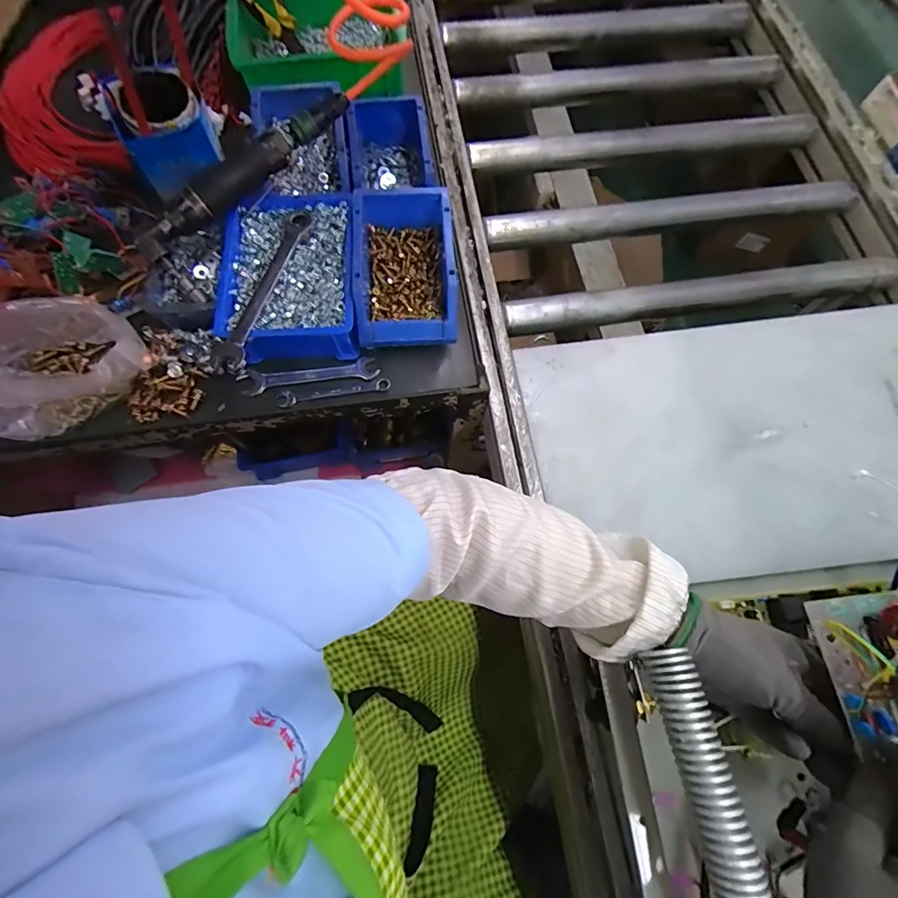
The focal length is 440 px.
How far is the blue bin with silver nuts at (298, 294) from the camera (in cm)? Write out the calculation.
Edge pixels: (286, 197), (286, 360)
Real size across the view ≈ 19.3 cm
Apparent size = 360 - 197 = 163 px
Distance = focal length × real size / apparent size = 440 × 19.3 / 163 = 52.1 cm
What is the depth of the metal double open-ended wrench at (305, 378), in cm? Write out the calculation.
Edge pixels: (252, 383), (380, 370)
Real size across the view ≈ 14.9 cm
Apparent size = √((380 - 252)² + (383 - 370)²) = 129 px
Distance = focal length × real size / apparent size = 440 × 14.9 / 129 = 50.8 cm
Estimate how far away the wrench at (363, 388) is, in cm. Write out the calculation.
Edge pixels: (276, 400), (390, 385)
Real size across the view ≈ 13.3 cm
Apparent size = √((390 - 276)² + (400 - 385)²) = 115 px
Distance = focal length × real size / apparent size = 440 × 13.3 / 115 = 50.9 cm
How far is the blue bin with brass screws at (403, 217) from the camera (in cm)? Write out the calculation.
Edge pixels: (405, 189), (405, 346)
Real size across the view ≈ 18.8 cm
Apparent size = 346 - 189 = 157 px
Distance = focal length × real size / apparent size = 440 × 18.8 / 157 = 52.7 cm
